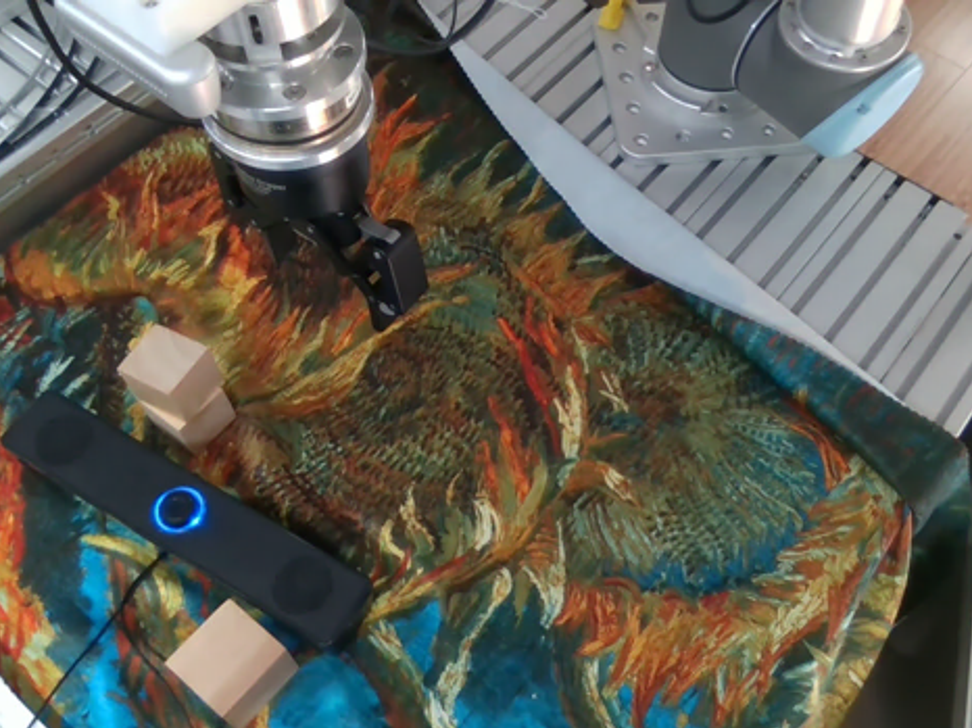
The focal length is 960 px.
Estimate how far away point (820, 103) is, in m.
0.865
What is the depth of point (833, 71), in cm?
83.2
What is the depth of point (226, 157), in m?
0.575
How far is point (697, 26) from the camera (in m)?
0.930
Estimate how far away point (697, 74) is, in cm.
97.6
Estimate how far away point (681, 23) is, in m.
0.946
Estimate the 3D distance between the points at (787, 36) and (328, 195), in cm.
51.1
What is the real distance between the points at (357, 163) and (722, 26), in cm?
52.6
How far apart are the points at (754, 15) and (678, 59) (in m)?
0.101
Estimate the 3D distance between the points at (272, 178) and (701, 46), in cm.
57.8
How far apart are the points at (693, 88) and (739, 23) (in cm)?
10.1
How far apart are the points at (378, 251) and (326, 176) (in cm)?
5.1
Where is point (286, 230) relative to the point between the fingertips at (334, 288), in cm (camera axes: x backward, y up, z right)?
0.5, 3.8, -3.1
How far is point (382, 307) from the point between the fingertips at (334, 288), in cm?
6.0
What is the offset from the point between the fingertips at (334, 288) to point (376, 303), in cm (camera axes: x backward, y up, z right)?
5.5, -1.4, 3.6
